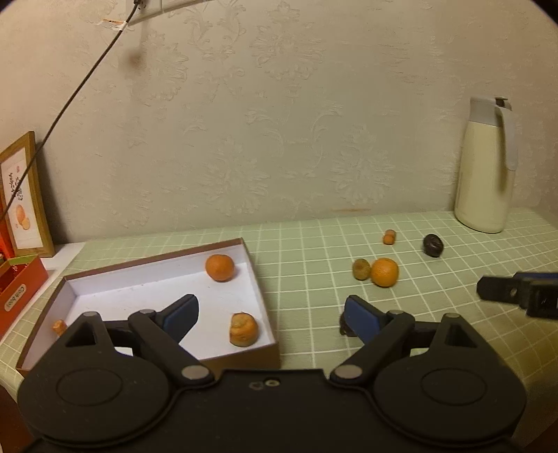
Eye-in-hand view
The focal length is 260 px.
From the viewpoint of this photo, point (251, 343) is 26 centimetres away.
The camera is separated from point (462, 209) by 44 centimetres.
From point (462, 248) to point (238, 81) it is 51 centimetres.
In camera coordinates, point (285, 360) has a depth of 25 centimetres.
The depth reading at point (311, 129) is 47 centimetres.
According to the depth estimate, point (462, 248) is 37 centimetres from the camera.
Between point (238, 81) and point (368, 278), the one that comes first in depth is point (368, 278).
